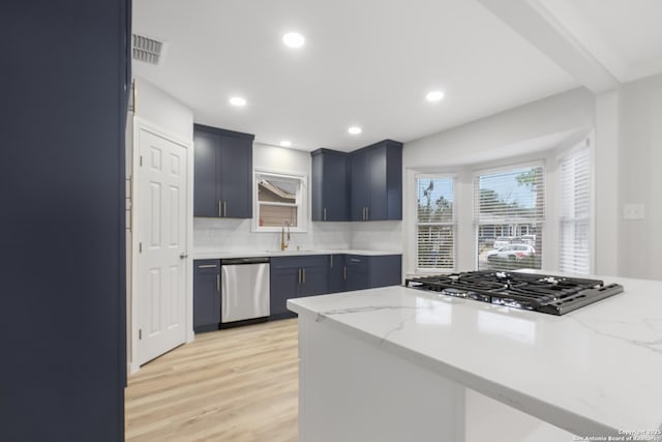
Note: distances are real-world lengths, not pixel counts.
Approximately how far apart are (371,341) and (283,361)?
2.36 metres

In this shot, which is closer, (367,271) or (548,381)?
(548,381)

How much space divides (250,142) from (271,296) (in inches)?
82.0

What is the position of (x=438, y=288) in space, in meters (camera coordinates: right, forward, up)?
(0.44, 1.32, -0.28)

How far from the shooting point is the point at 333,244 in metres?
5.51

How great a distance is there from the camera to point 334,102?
10.9ft

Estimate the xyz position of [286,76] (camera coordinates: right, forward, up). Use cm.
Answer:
(-38, 274, 124)

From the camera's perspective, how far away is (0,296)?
0.59 metres

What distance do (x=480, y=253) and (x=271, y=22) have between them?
148 inches

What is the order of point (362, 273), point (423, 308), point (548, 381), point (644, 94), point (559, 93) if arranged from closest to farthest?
point (548, 381) → point (423, 308) → point (644, 94) → point (559, 93) → point (362, 273)

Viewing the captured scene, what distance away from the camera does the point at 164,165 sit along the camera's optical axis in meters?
3.11

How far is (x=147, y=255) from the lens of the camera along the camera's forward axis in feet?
9.42

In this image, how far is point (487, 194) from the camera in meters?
4.32

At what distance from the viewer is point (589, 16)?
2021mm

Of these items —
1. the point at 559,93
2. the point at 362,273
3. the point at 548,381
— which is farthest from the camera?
the point at 362,273

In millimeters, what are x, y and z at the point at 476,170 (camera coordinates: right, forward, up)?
(2003, 4422, 698)

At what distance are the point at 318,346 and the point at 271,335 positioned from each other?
2.77 meters

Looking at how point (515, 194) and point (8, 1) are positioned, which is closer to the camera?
point (8, 1)

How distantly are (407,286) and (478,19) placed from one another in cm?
175

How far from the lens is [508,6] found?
162 cm

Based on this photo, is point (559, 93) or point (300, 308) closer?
point (300, 308)

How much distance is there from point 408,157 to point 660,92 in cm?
263

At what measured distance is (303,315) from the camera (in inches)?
43.6
